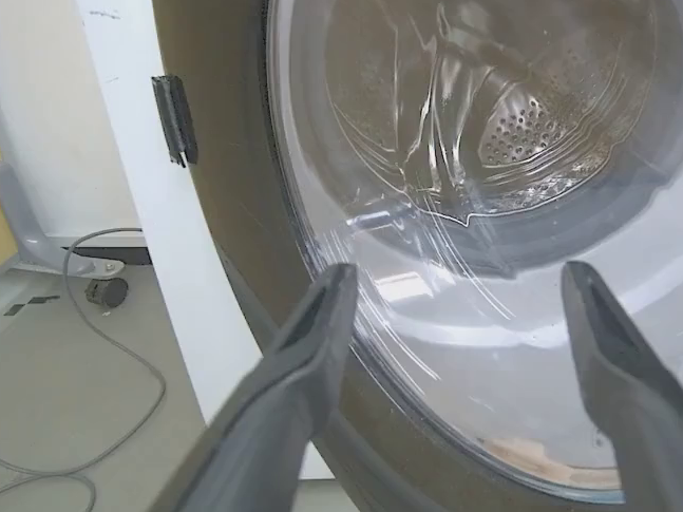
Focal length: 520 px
From where the camera stands, is the surface at [153, 381] or the surface at [138, 498] closer? Answer: surface at [138, 498]
Can you tell how far the surface at [2, 106] is from the camera in cm? Answer: 102.0
Distance between the surface at [46, 164] and the surface at [184, 220] please
(Unit: cm) Answer: 73.5
